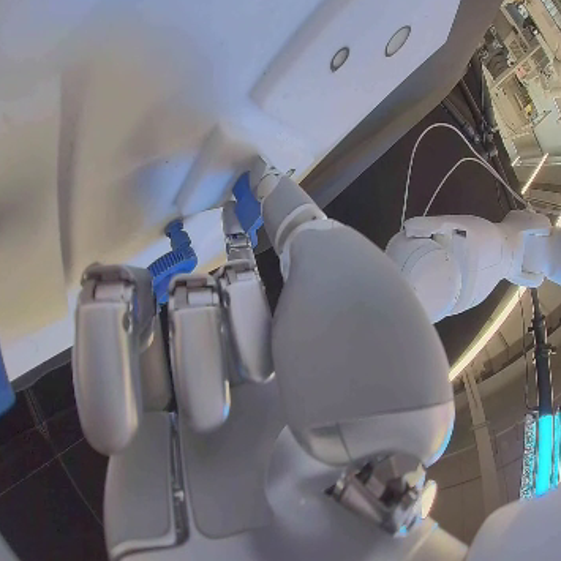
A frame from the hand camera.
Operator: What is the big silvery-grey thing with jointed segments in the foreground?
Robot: It is a robotic hand with jointed fingers.
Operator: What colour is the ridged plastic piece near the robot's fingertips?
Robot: Blue
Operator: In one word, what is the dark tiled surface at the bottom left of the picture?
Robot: Floor
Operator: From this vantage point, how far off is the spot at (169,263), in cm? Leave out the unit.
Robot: 16
